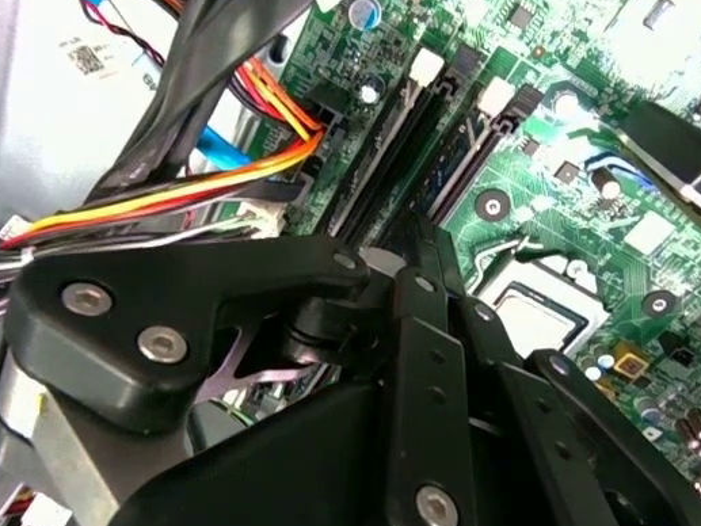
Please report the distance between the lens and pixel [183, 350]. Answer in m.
I'd estimate 0.076 m.

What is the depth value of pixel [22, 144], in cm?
I'd say 21.1 cm.

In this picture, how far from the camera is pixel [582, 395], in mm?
That's 112 mm.

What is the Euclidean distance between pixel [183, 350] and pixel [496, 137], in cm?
roughly 12.0 cm

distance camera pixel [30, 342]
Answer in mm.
The camera is 72 mm from pixel [30, 342].

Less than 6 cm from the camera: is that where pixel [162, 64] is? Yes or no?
No.

